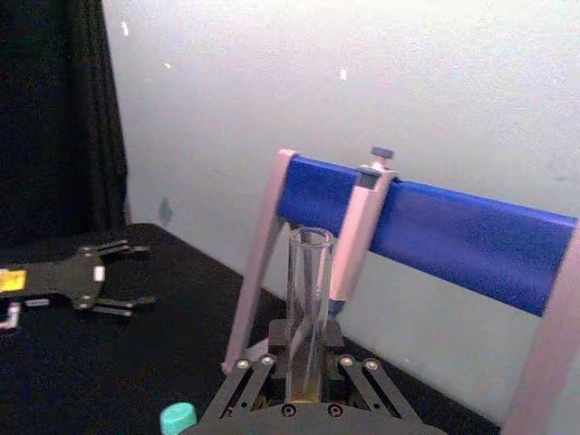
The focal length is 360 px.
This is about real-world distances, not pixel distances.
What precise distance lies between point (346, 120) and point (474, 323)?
0.924 ft

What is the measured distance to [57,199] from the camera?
2.983 ft

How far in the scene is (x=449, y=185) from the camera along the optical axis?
15.07 inches

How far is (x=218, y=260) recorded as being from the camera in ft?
2.419

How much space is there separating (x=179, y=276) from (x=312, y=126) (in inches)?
14.55

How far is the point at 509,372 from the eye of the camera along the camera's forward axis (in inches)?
14.94

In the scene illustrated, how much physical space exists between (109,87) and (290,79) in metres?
0.604

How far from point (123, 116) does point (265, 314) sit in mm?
656

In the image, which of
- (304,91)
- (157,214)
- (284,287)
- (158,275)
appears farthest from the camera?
(157,214)

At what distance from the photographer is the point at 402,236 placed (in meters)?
0.300

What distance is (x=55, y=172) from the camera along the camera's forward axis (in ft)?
2.924

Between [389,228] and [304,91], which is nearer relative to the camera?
[389,228]

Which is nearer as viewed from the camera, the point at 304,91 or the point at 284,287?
the point at 304,91

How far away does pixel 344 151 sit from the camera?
18.40 inches

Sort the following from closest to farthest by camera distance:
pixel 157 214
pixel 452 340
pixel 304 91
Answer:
pixel 452 340
pixel 304 91
pixel 157 214

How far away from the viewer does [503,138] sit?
338 mm

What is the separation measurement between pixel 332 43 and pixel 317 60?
0.029m

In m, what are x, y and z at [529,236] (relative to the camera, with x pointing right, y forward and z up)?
(0.163, 0.239, -0.013)

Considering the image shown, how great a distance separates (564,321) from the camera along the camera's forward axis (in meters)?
0.220

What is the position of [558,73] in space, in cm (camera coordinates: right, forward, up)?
(22.9, 29.9, 12.2)

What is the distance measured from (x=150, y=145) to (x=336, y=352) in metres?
0.803

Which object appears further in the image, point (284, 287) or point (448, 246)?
point (284, 287)

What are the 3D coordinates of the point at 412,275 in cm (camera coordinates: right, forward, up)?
(15.3, 43.5, -7.0)
